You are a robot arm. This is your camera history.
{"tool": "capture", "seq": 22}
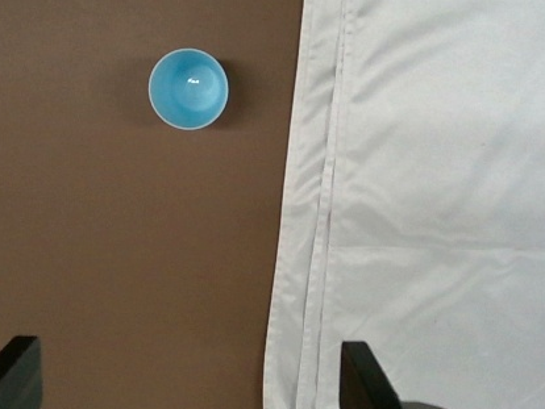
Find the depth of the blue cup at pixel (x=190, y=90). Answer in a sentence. The depth is 55.2 cm.
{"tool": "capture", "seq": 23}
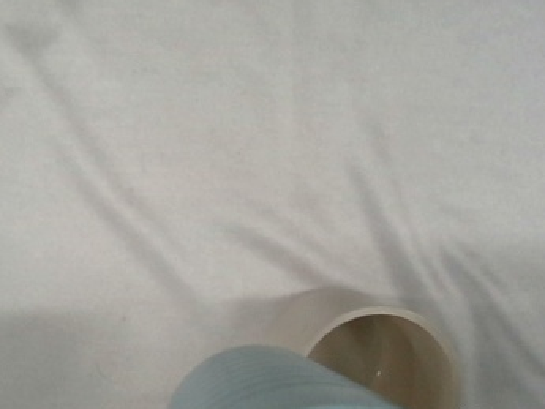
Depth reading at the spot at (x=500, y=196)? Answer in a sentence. The camera is 42.4 cm from the spot at (x=500, y=196).
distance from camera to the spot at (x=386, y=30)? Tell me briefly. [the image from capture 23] Approximately 40.4 cm.
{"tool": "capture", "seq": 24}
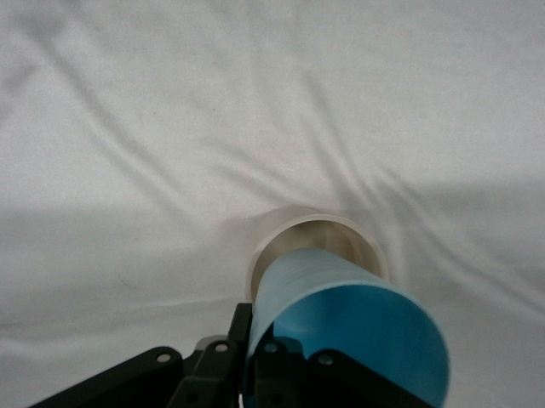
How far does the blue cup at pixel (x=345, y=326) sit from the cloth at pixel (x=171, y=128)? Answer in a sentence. The distance is about 20.1 cm.
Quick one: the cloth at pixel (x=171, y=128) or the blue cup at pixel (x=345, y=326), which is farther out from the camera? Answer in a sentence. The cloth is deeper.
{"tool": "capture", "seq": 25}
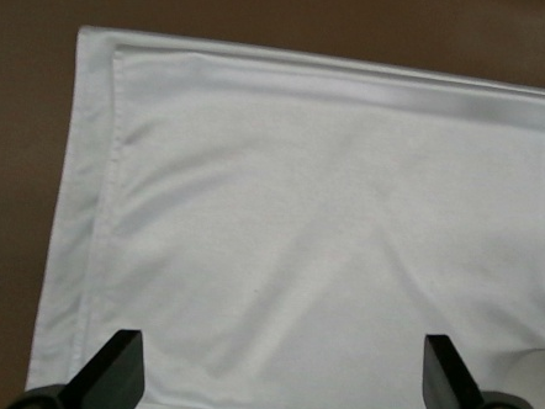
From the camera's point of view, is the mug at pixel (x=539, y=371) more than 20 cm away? yes
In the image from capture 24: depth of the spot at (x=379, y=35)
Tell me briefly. Roughly 28.5 cm from the viewpoint.
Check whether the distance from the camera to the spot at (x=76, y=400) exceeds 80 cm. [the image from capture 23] no
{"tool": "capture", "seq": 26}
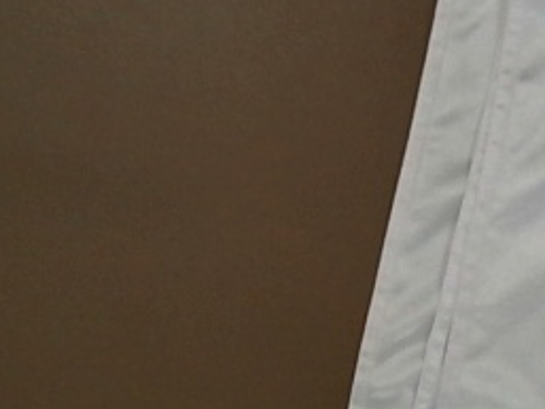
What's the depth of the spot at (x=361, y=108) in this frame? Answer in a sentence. I'd say 51.3 cm.
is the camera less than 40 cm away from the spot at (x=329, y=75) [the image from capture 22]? no
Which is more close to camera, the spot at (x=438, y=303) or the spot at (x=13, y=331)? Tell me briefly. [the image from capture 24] Should be the spot at (x=13, y=331).
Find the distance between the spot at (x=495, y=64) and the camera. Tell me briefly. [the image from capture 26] Roughly 48.6 cm.
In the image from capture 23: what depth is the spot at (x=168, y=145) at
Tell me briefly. About 37.6 cm.
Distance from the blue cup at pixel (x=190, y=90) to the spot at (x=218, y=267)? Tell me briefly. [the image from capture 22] 20.9 cm
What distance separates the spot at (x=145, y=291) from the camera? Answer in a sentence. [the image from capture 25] It's roughly 49.5 cm from the lens.
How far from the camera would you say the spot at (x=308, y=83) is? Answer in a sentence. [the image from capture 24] The spot at (x=308, y=83) sits about 28.1 cm away.
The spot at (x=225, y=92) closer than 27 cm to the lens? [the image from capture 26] no
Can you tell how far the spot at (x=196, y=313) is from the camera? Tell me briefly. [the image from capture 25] Somewhere near 49.2 cm.
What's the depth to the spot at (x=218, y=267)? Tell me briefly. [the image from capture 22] 60.4 cm from the camera.
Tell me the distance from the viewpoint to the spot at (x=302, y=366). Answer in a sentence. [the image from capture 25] That's 48.4 cm.
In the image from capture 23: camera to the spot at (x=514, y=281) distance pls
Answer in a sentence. I'd say 42.8 cm.
